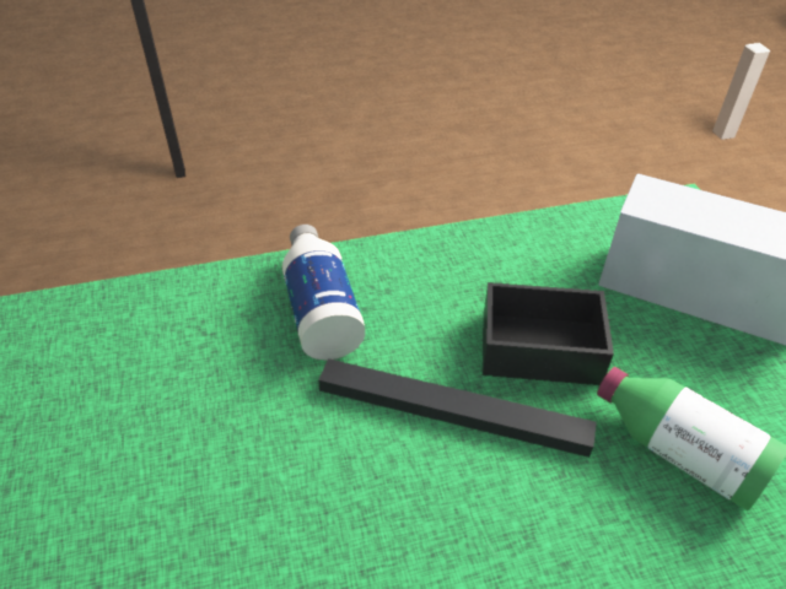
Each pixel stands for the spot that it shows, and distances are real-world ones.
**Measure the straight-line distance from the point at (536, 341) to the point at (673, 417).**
0.159 metres

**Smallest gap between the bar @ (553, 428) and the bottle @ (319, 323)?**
0.011 metres

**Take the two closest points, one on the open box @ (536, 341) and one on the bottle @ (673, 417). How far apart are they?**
0.008 metres

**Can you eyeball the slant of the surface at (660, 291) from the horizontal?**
90°

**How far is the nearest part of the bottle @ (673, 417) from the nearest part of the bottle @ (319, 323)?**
0.216 metres

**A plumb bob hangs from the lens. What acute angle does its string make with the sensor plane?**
45°

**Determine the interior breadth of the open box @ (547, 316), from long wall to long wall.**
0.072 metres

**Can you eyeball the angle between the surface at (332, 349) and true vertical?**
0°

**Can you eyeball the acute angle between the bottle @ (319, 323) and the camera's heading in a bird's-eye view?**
16°

